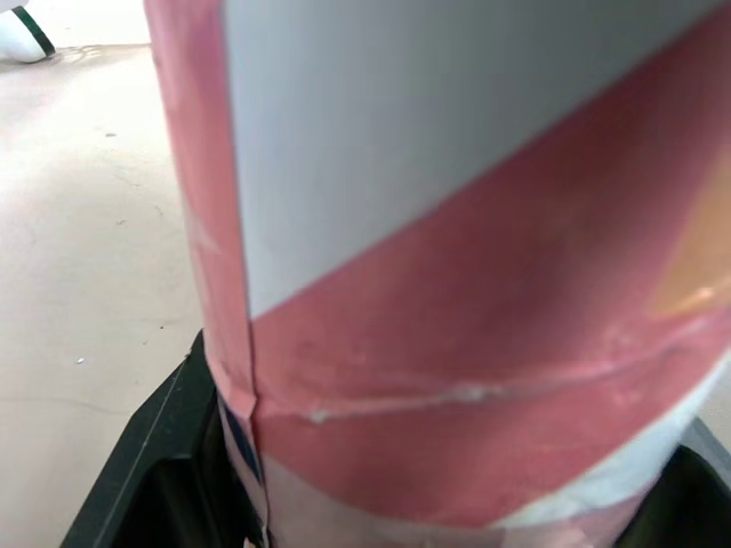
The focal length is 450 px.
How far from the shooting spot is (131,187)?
16.2 centimetres

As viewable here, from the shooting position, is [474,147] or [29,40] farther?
[29,40]

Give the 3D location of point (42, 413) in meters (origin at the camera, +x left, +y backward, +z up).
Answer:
(0.073, -0.099, -0.031)

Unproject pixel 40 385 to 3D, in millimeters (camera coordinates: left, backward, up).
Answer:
(77, -104, -26)

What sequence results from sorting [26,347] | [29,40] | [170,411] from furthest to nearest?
[29,40]
[26,347]
[170,411]

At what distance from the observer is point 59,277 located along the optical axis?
0.424 ft

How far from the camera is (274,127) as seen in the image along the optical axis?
46 millimetres

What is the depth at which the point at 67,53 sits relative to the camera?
0.255 metres

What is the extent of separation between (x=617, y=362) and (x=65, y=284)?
139mm

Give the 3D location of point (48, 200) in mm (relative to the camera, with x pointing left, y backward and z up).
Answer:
(113, -156, 26)

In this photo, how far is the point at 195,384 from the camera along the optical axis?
0.069 meters

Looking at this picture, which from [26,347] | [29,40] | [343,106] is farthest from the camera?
[29,40]

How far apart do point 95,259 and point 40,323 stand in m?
0.025

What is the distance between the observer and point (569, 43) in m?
0.041

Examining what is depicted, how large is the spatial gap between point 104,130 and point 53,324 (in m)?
0.111

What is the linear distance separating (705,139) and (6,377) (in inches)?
5.52

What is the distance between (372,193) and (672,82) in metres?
0.031

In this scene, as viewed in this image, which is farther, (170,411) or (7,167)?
(7,167)

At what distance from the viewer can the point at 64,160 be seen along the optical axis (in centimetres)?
17.4

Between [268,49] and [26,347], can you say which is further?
[26,347]

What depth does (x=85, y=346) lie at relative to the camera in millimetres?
112

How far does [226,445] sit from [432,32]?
6.0cm

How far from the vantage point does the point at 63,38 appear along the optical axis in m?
0.255
